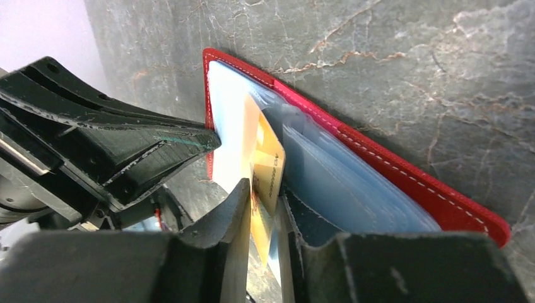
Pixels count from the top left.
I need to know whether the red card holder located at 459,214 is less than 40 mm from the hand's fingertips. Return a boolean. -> False
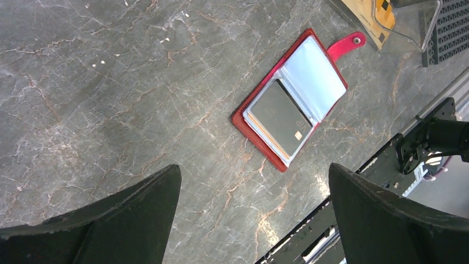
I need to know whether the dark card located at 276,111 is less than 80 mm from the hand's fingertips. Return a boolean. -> False
